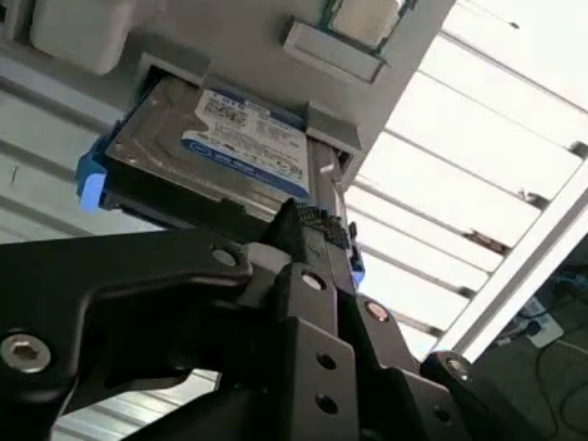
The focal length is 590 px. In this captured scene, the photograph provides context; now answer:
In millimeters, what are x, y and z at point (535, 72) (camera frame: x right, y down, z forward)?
(140, -86, 356)

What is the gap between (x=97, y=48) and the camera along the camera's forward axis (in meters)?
0.204

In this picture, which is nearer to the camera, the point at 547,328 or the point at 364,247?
the point at 364,247

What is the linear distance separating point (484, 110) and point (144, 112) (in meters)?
0.211

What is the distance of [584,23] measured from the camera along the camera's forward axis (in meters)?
0.344

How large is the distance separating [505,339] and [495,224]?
3.846 ft

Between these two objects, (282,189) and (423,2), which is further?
(423,2)

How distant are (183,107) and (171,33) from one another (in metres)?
0.077

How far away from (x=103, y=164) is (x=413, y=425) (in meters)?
0.160

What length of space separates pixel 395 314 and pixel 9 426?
39.1 cm

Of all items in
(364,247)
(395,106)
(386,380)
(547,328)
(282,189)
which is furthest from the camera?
(547,328)

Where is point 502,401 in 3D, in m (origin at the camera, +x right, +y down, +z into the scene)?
(0.040, 0.035, 0.112)

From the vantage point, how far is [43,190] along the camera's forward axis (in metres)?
0.390

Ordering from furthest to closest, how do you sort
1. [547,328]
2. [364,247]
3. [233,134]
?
[547,328], [364,247], [233,134]

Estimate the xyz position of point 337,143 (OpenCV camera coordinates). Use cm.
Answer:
(2.4, -4.2, 32.9)

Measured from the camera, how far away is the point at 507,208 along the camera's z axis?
1.299 feet

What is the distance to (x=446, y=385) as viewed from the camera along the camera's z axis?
0.113m

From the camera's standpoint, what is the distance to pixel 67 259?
0.089m

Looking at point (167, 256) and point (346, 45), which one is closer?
point (167, 256)

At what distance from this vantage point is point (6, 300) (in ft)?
0.248

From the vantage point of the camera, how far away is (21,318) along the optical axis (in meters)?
0.074

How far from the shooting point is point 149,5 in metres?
0.289

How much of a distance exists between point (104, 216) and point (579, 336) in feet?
4.526
